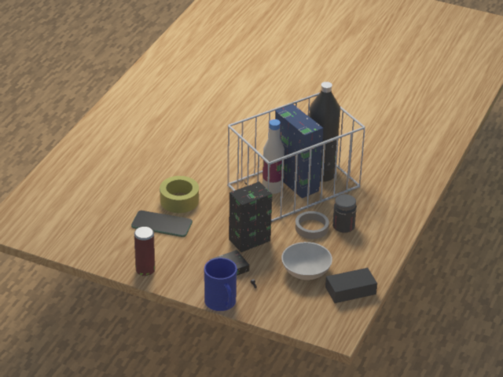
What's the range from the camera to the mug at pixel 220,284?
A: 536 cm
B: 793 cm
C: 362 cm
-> C
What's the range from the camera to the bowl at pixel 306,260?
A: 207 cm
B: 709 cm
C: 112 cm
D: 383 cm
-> D
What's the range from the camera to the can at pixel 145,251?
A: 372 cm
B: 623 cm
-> A
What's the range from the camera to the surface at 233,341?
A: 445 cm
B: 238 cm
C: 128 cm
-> A
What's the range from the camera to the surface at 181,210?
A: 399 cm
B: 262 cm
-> A
